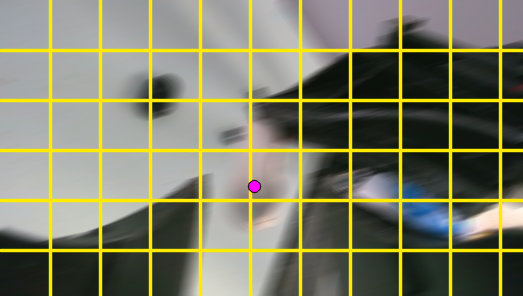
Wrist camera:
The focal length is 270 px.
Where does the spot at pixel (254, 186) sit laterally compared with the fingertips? 0.3 cm to the left
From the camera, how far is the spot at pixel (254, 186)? roughly 13.1 cm
